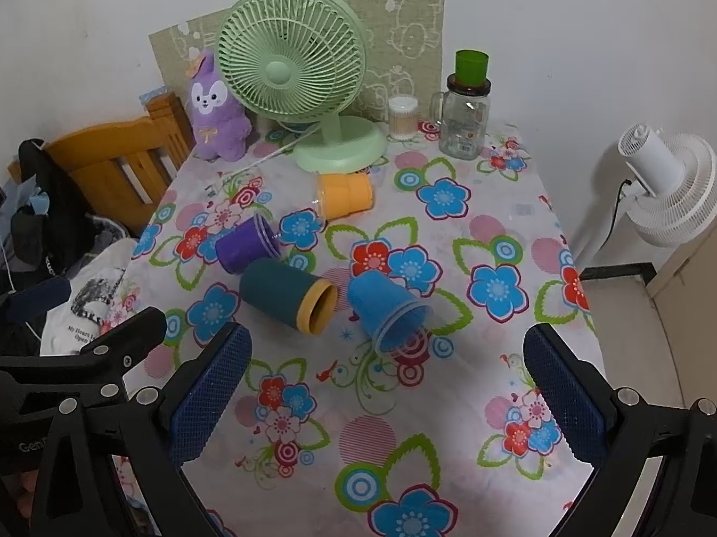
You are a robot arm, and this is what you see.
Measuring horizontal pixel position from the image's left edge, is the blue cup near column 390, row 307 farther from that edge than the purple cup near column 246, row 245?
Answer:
Yes.
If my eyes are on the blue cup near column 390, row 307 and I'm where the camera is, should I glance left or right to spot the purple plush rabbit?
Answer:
Left.
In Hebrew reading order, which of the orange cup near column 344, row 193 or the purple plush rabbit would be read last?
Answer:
The purple plush rabbit.
